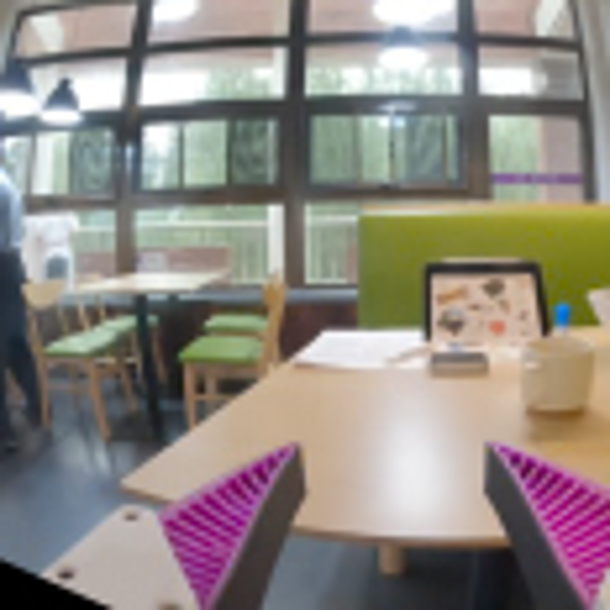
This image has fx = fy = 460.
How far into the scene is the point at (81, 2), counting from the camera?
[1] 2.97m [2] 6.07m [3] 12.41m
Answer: [1]
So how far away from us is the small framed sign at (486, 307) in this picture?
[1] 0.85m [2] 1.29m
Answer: [1]
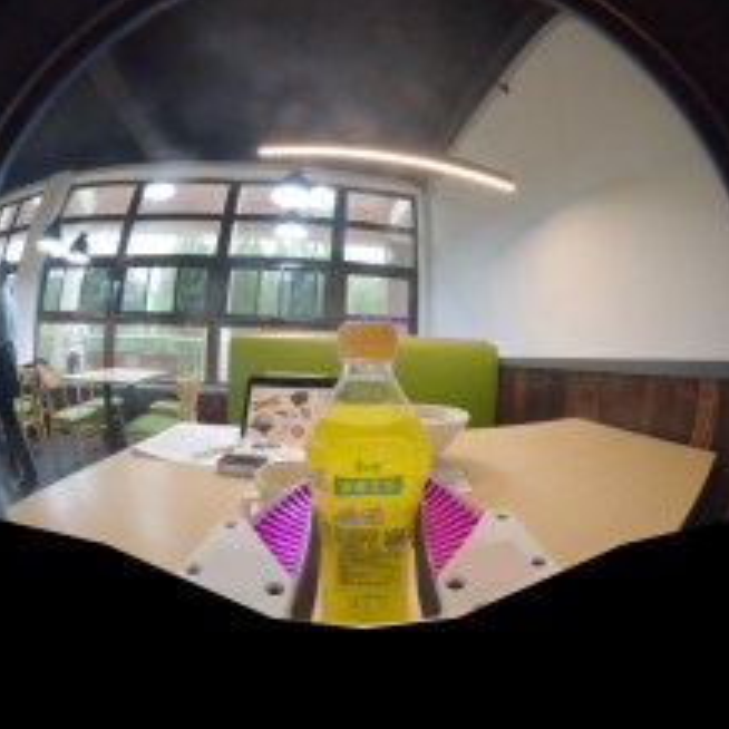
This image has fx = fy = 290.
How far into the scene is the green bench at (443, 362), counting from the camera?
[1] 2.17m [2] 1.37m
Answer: [2]
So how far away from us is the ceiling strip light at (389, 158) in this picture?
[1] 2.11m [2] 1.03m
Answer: [2]
